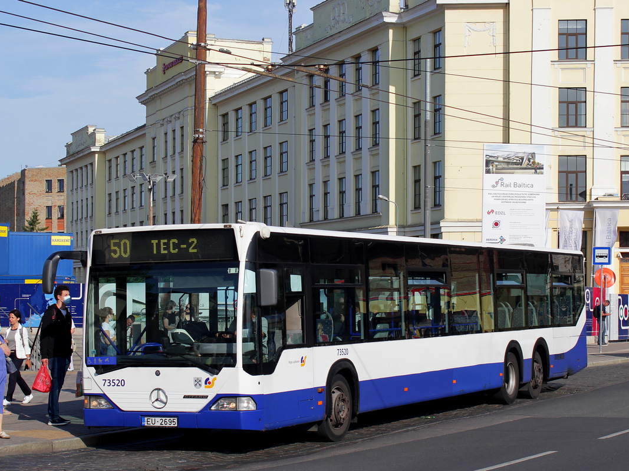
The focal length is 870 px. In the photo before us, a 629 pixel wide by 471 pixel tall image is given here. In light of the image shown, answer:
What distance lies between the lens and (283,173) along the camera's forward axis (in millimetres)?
52947

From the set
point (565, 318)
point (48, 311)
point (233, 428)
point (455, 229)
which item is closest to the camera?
point (233, 428)

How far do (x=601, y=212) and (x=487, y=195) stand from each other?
325 inches

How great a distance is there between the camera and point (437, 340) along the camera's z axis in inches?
522

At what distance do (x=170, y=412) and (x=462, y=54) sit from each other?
33.9 meters

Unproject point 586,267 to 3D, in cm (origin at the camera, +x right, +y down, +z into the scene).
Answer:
(1346, 159, 4339)

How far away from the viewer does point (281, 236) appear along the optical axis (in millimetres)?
10402

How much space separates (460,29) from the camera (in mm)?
40759

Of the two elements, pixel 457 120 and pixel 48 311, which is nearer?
pixel 48 311

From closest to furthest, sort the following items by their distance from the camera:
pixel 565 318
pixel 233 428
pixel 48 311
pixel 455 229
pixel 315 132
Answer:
1. pixel 233 428
2. pixel 48 311
3. pixel 565 318
4. pixel 455 229
5. pixel 315 132

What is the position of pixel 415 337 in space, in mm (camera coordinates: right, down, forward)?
(1482, 1495, 12773)

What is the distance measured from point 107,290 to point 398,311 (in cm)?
421

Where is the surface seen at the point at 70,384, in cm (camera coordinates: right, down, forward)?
(-514, 315, 1830)

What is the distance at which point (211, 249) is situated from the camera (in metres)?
9.95

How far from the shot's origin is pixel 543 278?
1671cm

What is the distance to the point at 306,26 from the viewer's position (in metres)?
50.3

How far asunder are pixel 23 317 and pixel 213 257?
26557mm

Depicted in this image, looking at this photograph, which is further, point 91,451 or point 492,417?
point 492,417

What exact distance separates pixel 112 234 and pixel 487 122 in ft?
106

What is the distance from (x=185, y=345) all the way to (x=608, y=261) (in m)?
20.3

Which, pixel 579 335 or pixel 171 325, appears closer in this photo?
pixel 171 325

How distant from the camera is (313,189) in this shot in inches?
1976

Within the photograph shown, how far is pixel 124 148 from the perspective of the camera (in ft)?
257
